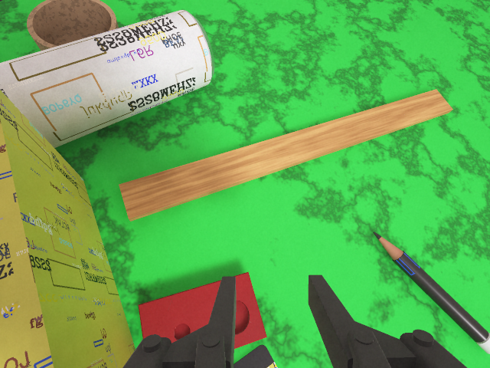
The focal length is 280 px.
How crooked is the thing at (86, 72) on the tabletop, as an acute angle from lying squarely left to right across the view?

around 35°

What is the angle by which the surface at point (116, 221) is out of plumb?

around 90°

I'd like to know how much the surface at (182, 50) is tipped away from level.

around 42°

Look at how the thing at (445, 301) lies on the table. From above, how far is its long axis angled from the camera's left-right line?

around 47°

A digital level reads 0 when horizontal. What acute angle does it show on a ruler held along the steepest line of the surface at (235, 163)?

around 0°

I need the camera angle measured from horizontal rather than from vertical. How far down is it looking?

around 65°

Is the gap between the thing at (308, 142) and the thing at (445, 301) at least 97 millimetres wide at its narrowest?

no

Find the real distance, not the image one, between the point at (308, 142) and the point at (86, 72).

around 156 millimetres

